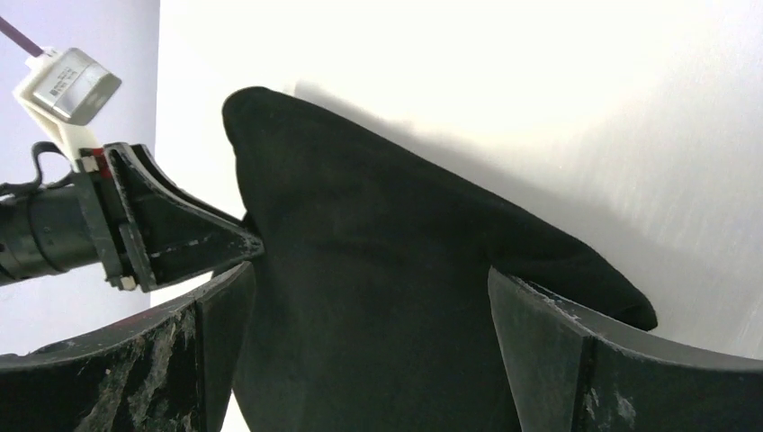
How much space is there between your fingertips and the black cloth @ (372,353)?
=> The Euclidean distance from the gripper fingertips to the black cloth is 7.6 cm.
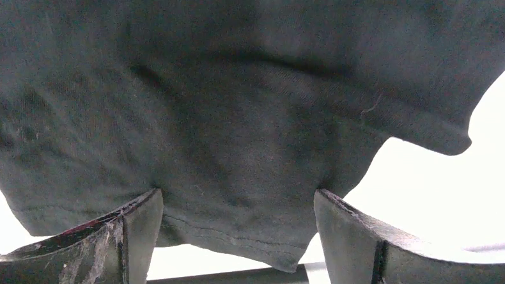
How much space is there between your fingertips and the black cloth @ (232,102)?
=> The Euclidean distance from the gripper fingertips to the black cloth is 5.3 cm.
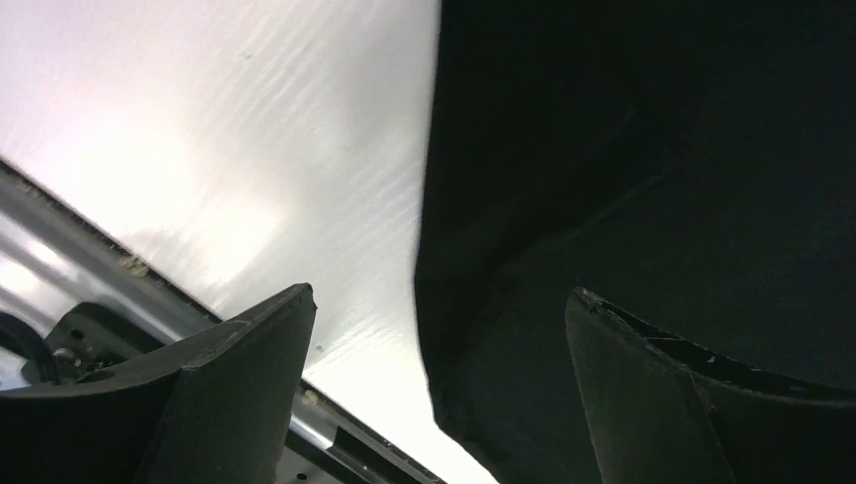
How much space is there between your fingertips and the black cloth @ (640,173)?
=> The Euclidean distance from the gripper fingertips to the black cloth @ (640,173) is 9.3 cm.
